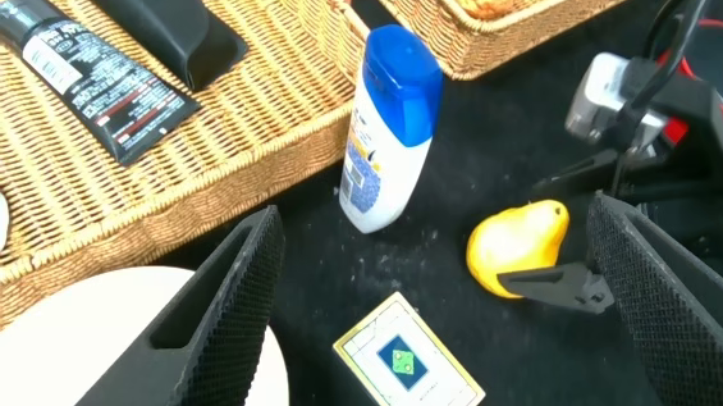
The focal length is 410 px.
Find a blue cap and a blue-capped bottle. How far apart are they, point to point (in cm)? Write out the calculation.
Blue cap: pixel (402, 71), depth ≈ 19.9 cm
Blue-capped bottle: pixel (397, 103), depth ≈ 20.5 cm
Offset across the image ≈ 1.4 cm
Depth offset = 20.5 − 19.9 = 0.6 cm
Total distance = √(offset across the image² + depth offset²) = √(1.4² + 0.6²) = 1.5 cm
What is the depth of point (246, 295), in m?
0.096
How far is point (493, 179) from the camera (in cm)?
38.9
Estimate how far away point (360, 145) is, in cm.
25.4
